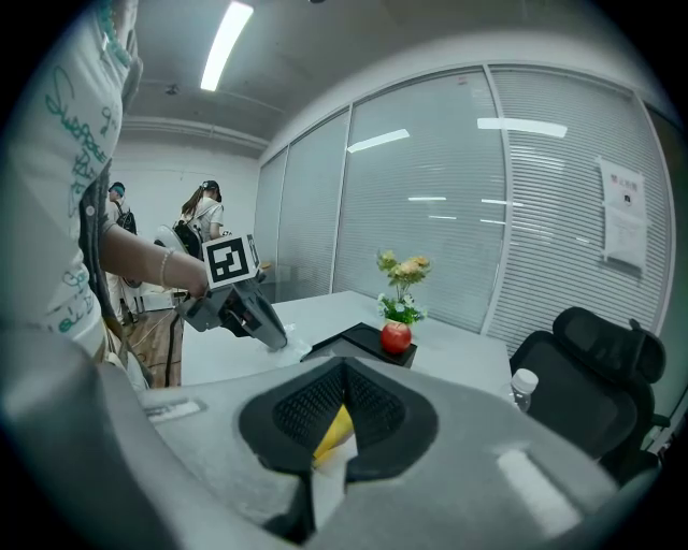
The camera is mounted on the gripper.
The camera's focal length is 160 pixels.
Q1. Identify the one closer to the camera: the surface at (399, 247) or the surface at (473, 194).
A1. surface at (473, 194)

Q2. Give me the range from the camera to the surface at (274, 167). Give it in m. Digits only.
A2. 2.1

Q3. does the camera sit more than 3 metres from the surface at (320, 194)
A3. no

